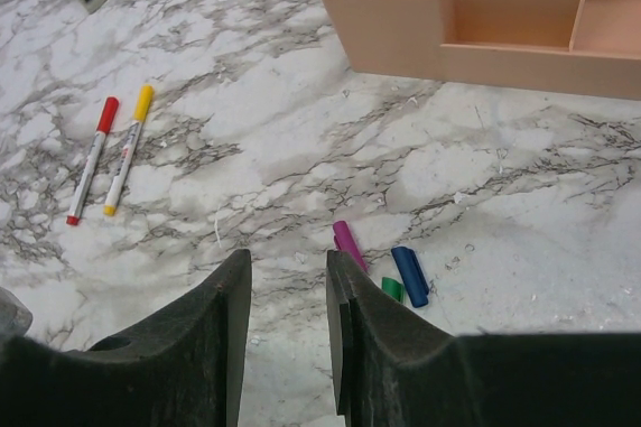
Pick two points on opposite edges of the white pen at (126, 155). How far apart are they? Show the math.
True size ~ 14.0 cm
Edge pixels: (107, 215), (149, 86)
Size in the image = sqrt((149 - 107)**2 + (215 - 86)**2) = 136 px
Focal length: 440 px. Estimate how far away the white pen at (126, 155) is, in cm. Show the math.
Depth = focal length * true size / size in the image = 440 * 14.0 / 136 = 45.3 cm
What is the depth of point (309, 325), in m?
0.31
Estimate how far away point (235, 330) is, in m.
0.11
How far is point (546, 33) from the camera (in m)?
0.30
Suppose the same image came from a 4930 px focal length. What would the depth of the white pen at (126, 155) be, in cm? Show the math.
Depth = focal length * true size / size in the image = 4930 * 14.0 / 136 = 507.5 cm
